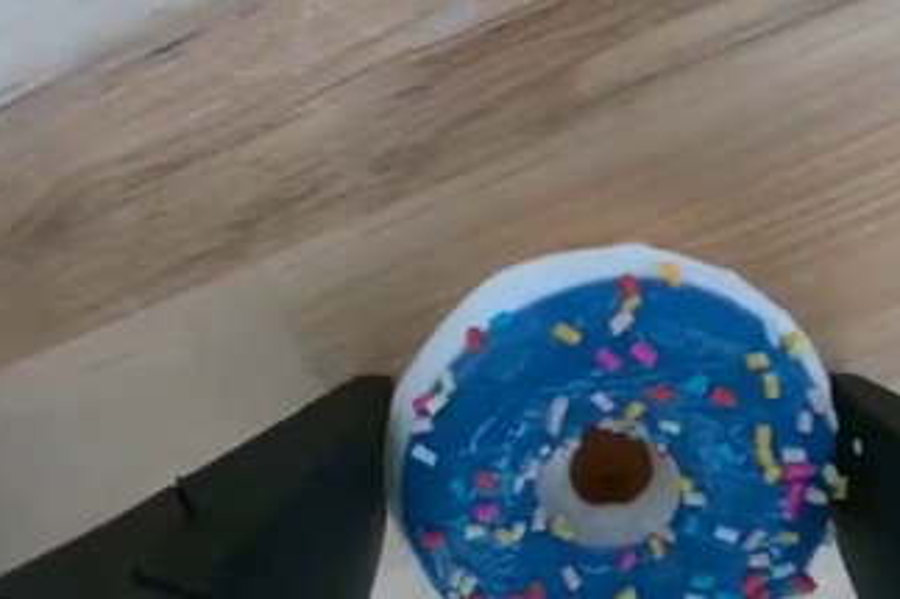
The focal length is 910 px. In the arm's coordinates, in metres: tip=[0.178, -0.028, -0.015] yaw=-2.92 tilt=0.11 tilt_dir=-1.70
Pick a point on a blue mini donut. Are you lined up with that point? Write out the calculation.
Blue mini donut: pixel (614, 466)
Spot straight below the gripper: (614, 423)
Error right in the image ~ -0.001 m
Error up in the image ~ -0.001 m
Image right, in the arm's axes = (cos(yaw), sin(yaw)) = (cos(-2.92), sin(-2.92)) = (-0.976, -0.220)
Image up, in the arm's axes = (-sin(yaw), cos(yaw)) = (0.220, -0.976)
Move = error right * image right + error up * image up = -0.001 * (-0.976, -0.220) + (-0.001) * (0.220, -0.976) = (0.001, 0.001) m
Target = tip + move = (0.178, -0.028) + (0.001, 0.001) = (0.179, -0.027) m
Distance to move = sqrt(0.001**2 + 0.001**2) = 0.001 m
Lined up (within 0.02 m)? 0.001 < 0.02, so yes
